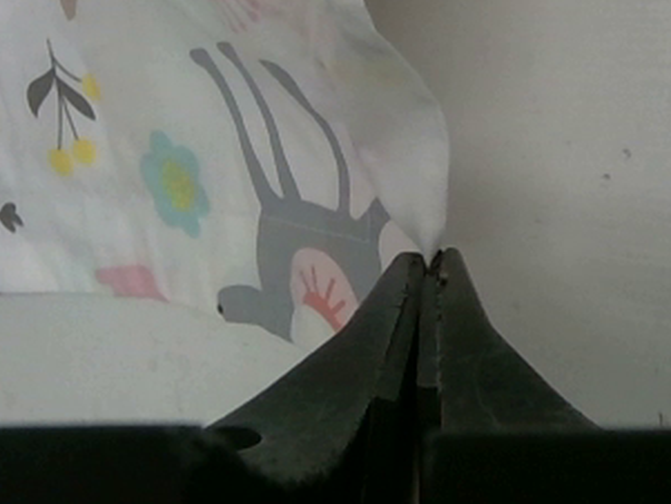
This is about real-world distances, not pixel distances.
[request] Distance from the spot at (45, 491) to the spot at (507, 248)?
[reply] 173 mm.
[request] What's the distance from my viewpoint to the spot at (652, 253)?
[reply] 184 mm.
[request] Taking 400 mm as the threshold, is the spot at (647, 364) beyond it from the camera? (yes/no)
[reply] No.
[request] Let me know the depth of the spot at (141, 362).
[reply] 256 mm.
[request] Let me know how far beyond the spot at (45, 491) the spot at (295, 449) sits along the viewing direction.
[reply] 39 mm.
